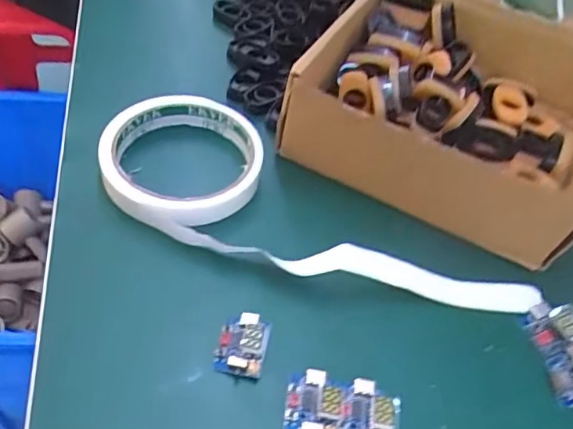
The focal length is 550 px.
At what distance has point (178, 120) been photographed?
0.34 meters

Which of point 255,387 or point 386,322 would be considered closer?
point 255,387

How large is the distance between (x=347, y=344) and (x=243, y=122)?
144 millimetres

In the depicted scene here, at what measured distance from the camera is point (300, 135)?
32.0cm

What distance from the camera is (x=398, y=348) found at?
0.848ft

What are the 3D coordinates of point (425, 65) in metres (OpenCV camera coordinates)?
(0.085, -0.092, 0.369)

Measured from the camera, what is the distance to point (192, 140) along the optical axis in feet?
1.15

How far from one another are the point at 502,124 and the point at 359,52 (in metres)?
0.10

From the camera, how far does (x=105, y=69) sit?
0.90m

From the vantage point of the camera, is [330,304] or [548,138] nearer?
[330,304]

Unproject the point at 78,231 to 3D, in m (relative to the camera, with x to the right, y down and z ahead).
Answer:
(-0.114, 0.009, 0.290)

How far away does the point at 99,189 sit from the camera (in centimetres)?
30.0

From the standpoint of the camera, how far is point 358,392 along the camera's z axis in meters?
0.24

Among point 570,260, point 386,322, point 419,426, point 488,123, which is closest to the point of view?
point 419,426

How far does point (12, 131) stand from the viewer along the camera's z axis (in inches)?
35.35

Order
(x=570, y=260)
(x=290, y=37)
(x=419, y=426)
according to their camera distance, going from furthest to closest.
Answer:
1. (x=290, y=37)
2. (x=570, y=260)
3. (x=419, y=426)

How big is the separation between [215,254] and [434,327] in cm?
11.3

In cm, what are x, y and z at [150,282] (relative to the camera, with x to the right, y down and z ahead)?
(-6.9, 3.5, 27.1)

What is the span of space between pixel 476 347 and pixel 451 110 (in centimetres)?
14.7

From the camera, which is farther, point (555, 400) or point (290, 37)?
point (290, 37)

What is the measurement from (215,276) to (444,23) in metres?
0.22

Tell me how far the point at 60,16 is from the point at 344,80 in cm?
66.6

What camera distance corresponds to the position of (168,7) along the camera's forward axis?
61.5 centimetres
